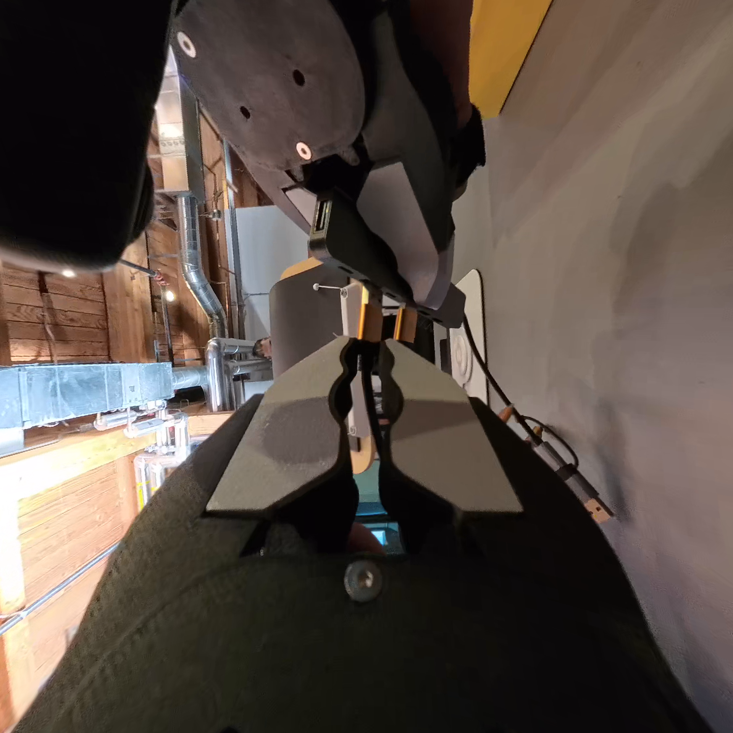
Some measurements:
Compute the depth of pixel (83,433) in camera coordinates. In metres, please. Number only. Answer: 2.324
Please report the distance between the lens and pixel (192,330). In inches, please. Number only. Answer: 166.6
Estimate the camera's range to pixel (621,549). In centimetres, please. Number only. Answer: 18.4
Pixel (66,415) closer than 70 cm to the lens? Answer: no
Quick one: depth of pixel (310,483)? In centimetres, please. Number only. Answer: 6.8
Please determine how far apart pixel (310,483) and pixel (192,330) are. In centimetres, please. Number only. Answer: 482.1
